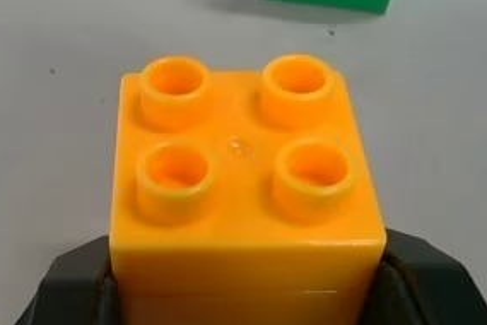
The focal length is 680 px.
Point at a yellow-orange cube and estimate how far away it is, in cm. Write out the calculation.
Position in the image: (245, 216)
Endpoints: (111, 227), (383, 224)
Size in the image = √((383 - 111)² + (227 - 224)²) = 272 px
Physical size ≈ 3.2 cm
Depth = focal length × physical size / size in the image = 680 × 3.2 / 272 = 8.0 cm
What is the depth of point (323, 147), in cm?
8.4
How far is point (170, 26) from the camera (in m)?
0.159
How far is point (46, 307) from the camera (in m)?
0.077
